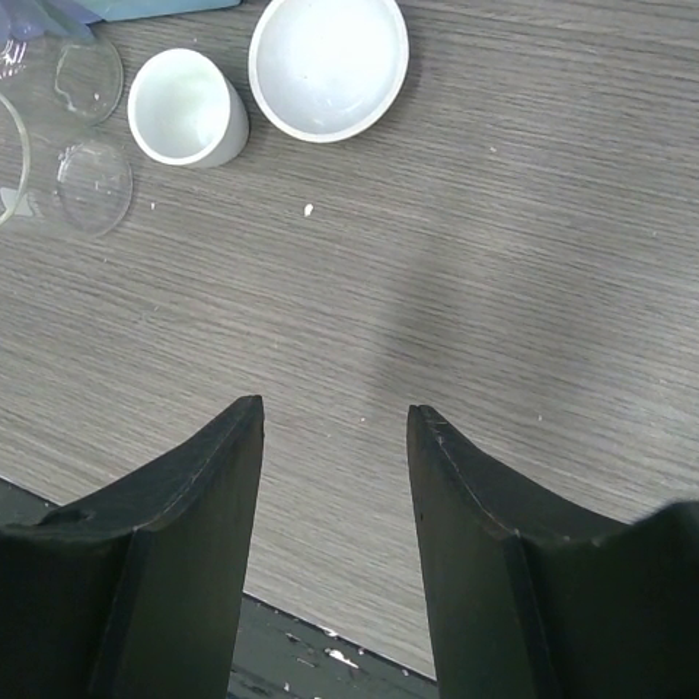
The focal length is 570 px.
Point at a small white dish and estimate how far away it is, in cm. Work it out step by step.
Location: (329, 58)
Endpoints: (249, 71), (405, 71)
Size in the image = 405 − 249 = 156 px
Real size ≈ 6.4 cm
Distance = focal length × real size / size in the image = 570 × 6.4 / 156 = 23.4 cm
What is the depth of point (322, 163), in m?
0.250
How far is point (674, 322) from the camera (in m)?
0.218
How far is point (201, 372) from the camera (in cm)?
27.9
